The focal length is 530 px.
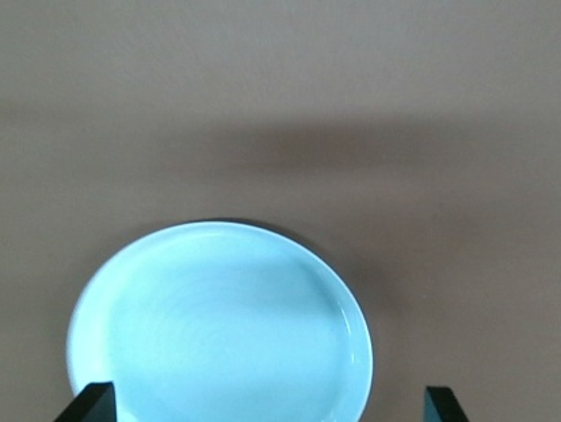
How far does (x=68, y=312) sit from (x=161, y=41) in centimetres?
18.0

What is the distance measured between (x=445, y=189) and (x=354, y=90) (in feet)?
0.260

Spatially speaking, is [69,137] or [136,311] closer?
[69,137]

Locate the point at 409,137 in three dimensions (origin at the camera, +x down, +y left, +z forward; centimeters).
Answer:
(-4.2, -7.5, 29.9)

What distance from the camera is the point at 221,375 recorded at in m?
0.342

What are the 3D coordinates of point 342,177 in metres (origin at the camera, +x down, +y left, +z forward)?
(-0.020, -0.037, 0.308)

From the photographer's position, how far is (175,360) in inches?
13.44

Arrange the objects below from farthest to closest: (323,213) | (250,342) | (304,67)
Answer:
(250,342) > (323,213) > (304,67)

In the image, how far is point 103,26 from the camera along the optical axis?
29.5 cm

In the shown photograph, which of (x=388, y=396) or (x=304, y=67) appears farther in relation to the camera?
(x=388, y=396)

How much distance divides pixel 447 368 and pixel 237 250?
0.513 feet

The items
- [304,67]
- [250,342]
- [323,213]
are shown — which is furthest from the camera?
[250,342]

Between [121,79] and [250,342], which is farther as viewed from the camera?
[250,342]

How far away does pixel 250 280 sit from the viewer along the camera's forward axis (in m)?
0.324

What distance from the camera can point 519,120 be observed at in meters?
0.292

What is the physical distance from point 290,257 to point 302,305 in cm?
3.3

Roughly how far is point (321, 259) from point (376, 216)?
0.140ft

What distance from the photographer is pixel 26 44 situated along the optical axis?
30.0 centimetres

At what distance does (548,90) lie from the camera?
28.7 centimetres

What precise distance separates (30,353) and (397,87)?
0.287m

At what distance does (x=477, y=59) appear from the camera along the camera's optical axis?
0.938ft

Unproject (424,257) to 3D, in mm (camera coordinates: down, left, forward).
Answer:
(28, -89, 317)

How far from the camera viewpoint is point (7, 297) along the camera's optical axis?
13.42 inches
